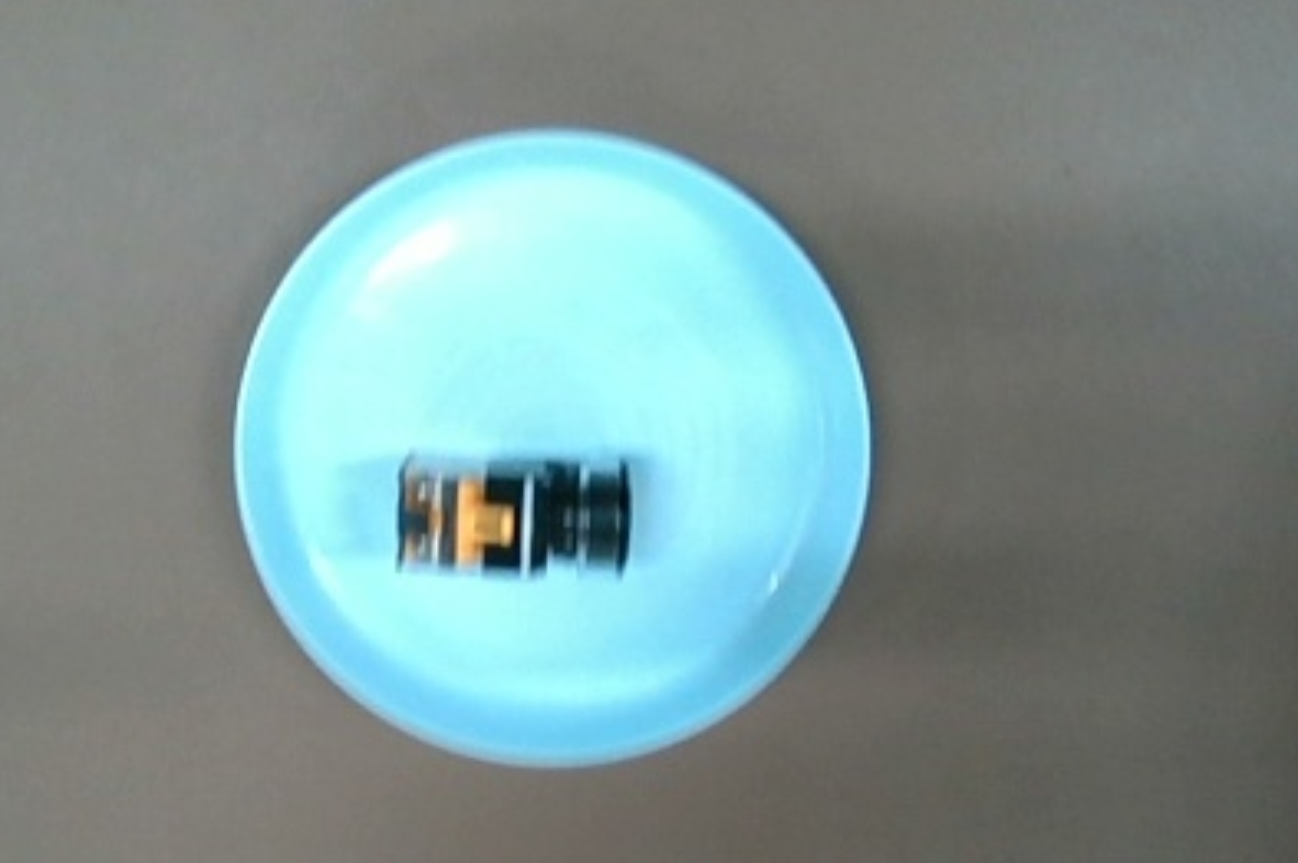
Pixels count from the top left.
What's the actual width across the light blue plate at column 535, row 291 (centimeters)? Maybe 18.4 centimeters.
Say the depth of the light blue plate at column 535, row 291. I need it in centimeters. 37.5 centimeters or so.
